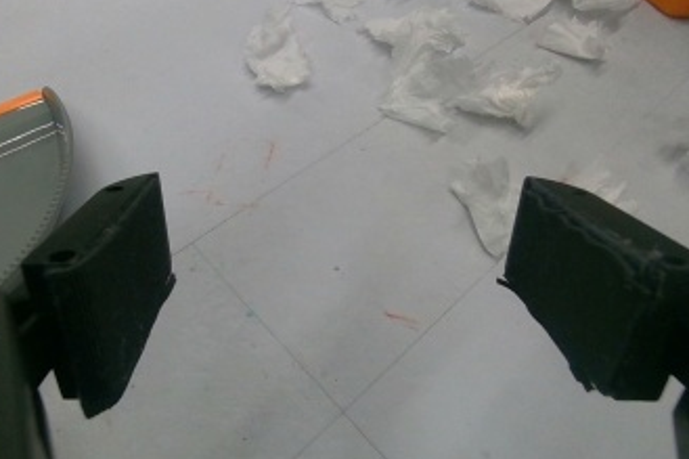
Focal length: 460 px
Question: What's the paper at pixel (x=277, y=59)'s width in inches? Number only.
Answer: 1.3

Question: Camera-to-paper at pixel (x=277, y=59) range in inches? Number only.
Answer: 10.3

